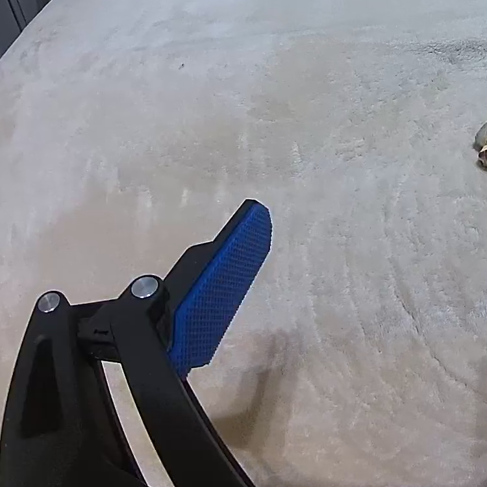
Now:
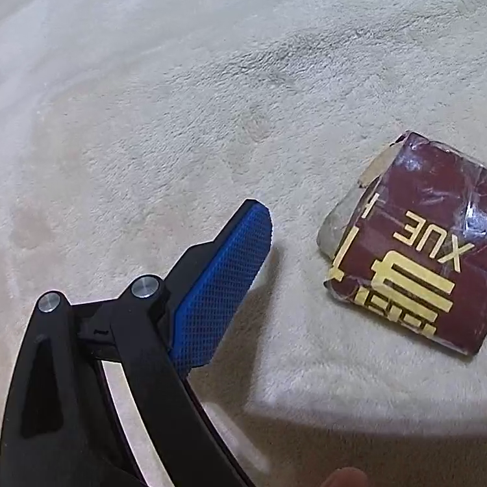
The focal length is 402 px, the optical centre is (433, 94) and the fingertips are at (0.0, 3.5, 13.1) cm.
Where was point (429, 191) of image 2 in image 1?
out of view
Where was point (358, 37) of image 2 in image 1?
out of view
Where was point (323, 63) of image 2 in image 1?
[478, 58]
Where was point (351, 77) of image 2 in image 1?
out of view
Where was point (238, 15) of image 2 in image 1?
[430, 20]
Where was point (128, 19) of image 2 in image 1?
[340, 5]
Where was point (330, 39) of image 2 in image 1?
[484, 46]
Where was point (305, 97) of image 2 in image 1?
[467, 73]
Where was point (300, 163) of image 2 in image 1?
[464, 104]
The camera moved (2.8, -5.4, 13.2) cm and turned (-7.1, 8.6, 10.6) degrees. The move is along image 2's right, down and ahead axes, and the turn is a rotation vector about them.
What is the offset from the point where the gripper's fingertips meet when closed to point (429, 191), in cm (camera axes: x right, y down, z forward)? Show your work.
Same point in image 1: out of view, so can't triangulate
Estimated depth ≈ 11.4 cm
Right of the camera = (x - centre x) × depth / focal length = (429 - 433) × 11.4 / 402 = -0.1 cm
Down from the camera = (y - centre y) × depth / focal length = (191 - 94) × 11.4 / 402 = 2.8 cm
Offset = (right, down, depth) - fingertips = (-0.1, 2.8, 11.4) - (0.0, 3.5, 13.1) = (-0.1, -0.7, -1.7) cm
Would the fingertips close on that exact spot? maybe
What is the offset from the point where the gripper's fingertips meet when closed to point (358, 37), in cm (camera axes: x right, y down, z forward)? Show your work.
Same point in image 1: out of view, so can't triangulate
Estimated depth ≈ 18.0 cm
Right of the camera = (x - centre x) × depth / focal length = (358 - 433) × 18.0 / 402 = -3.4 cm
Down from the camera = (y - centre y) × depth / focal length = (37 - 94) × 18.0 / 402 = -2.6 cm
Offset = (right, down, depth) - fingertips = (-3.4, -2.6, 18.0) - (0.0, 3.5, 13.1) = (-3.4, -6.1, 4.9) cm
Would the fingertips close on that exact spot? no
